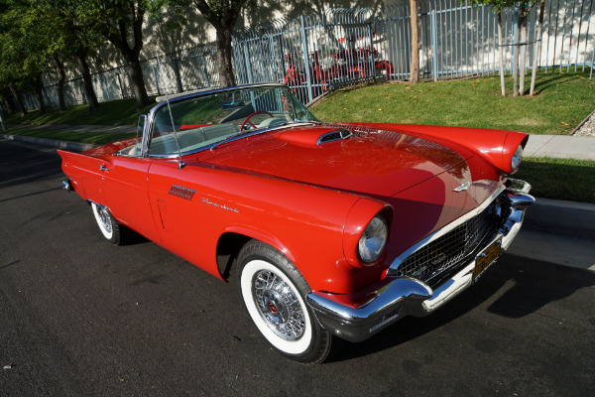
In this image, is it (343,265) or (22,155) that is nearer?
(343,265)

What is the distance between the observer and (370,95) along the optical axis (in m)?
10.8

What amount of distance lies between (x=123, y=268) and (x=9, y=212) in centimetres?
358

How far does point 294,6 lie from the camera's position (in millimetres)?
16062

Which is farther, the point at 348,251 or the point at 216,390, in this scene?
the point at 216,390

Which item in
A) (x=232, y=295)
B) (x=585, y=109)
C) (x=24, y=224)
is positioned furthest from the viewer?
(x=585, y=109)

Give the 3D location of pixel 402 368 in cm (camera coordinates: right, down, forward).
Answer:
(59, 96, 247)

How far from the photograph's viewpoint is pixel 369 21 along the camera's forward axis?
12172 millimetres

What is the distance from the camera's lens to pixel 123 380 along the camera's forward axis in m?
2.63

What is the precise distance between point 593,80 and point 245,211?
29.3 feet

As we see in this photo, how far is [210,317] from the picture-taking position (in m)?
3.21

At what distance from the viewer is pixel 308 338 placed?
248 cm

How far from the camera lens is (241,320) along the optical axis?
313 centimetres

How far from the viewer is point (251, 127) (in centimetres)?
376

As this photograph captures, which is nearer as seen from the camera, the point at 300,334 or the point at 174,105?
the point at 300,334

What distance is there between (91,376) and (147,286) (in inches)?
45.4

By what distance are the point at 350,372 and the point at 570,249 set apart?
2330 mm

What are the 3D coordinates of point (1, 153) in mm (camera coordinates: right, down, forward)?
(-9480, -1445, 14070)

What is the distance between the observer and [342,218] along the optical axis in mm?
2066

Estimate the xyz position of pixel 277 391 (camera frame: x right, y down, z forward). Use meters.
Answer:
(-0.11, 1.06, 2.41)

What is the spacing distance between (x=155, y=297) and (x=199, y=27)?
18890mm

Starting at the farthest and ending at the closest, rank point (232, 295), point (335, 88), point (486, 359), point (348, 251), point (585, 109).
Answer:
point (335, 88) → point (585, 109) → point (232, 295) → point (486, 359) → point (348, 251)

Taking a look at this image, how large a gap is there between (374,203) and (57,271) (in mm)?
3595
